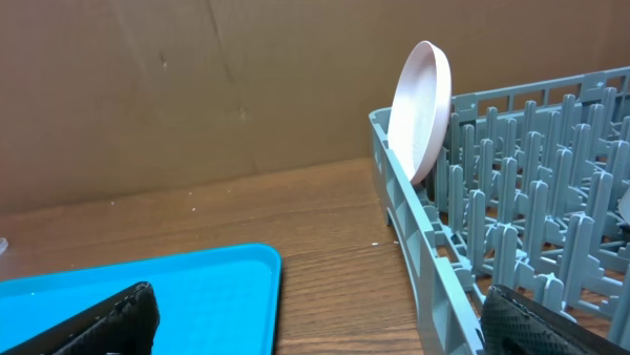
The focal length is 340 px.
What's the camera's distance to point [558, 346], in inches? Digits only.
2.6
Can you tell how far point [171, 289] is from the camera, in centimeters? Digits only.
39.1
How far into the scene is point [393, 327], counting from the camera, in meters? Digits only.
0.293
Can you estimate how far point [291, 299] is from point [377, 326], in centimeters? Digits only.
9.2
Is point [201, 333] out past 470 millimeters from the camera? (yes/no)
no
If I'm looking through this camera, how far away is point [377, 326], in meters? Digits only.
0.297
